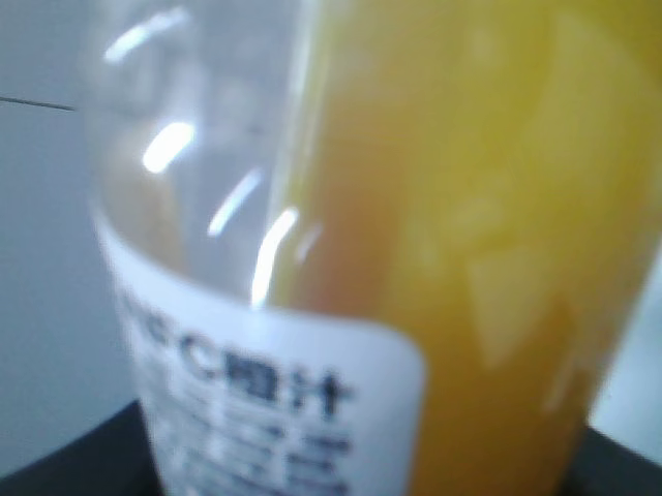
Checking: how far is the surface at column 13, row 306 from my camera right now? ~37 cm.
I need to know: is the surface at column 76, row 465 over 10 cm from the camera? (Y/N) N.
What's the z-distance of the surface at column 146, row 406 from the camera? ~8 cm.
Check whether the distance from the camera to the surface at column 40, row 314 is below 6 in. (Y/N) N.
